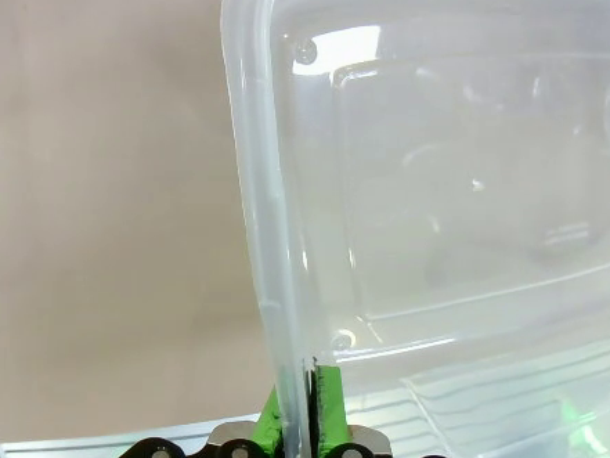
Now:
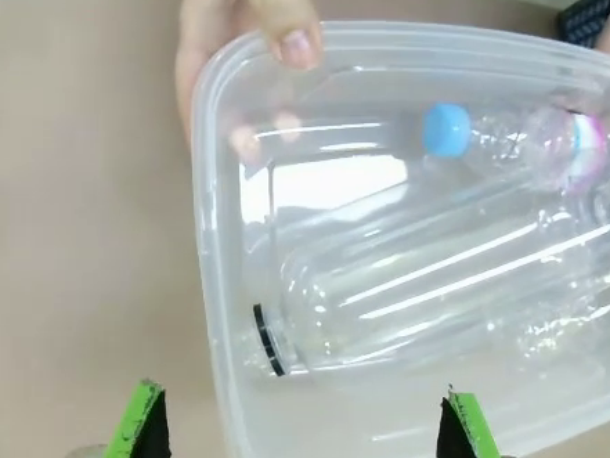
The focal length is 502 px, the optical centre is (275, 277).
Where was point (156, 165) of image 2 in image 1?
out of view
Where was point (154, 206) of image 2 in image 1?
out of view
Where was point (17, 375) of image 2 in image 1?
[68, 53]
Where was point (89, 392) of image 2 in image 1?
[151, 66]
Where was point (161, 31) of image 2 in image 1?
out of view
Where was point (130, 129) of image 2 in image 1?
out of view
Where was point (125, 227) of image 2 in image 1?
out of view
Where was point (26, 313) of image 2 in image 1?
out of view
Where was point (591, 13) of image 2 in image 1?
out of view
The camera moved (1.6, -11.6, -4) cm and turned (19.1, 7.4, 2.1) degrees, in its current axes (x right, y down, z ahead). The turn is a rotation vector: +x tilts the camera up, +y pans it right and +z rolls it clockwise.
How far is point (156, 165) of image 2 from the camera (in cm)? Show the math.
Match in image 1: out of view, so can't triangulate
Depth by eye ≈ 36.1 cm
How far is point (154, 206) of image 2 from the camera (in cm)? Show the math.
Match in image 1: out of view, so can't triangulate
Depth by eye ≈ 36.2 cm
